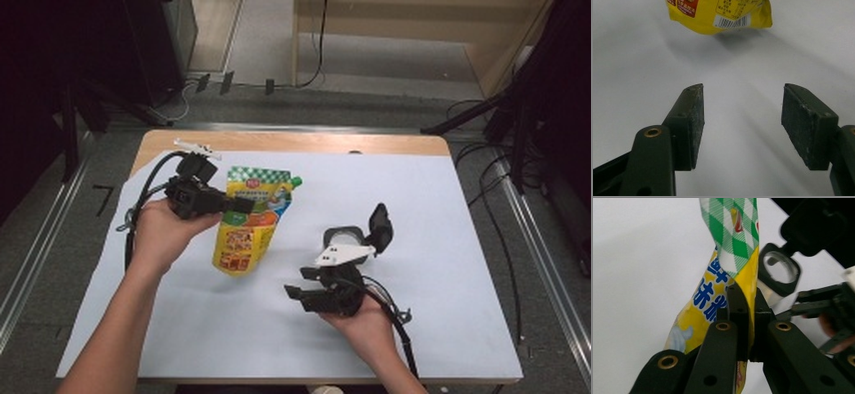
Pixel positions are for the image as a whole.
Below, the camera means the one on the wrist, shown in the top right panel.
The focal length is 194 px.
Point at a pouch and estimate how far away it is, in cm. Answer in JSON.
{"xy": [718, 5], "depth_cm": 14.9}
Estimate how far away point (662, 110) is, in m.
0.183
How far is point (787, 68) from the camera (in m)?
0.176
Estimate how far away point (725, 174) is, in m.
0.141
